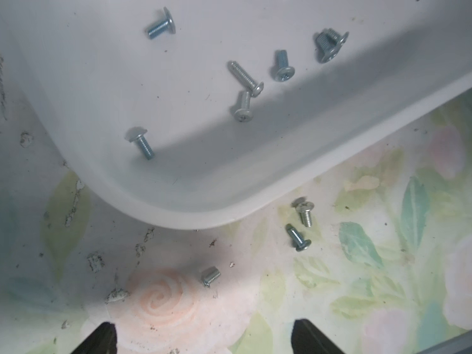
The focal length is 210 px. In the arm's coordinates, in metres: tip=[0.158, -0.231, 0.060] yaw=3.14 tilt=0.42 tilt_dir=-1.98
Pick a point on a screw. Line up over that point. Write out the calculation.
Screw: at (255, 87)
Where the gripper would land: (192, 274)
Offset right in the picture ≈ 0.040 m
Offset up in the picture ≈ 0.115 m
Picture right, in the arm's axes = (cos(yaw), sin(yaw)) = (cos(3.14), sin(3.14)) = (-1.000, 0.002)
Picture up, in the arm's axes = (-sin(yaw), cos(yaw)) = (-0.002, -1.000)
Move = offset right * picture right + offset up * picture up = 0.040 * (-1.000, 0.002) + 0.115 * (-0.002, -1.000) = (-0.040, -0.115) m
Goal = tip + move = (0.158, -0.231) + (-0.040, -0.115) = (0.118, -0.346) m
Length of the move = sqrt((-0.040)^2 + (-0.115)^2) = 0.122 m
Already lined up (within 0.02 m)? 0.122 >= 0.02, so no
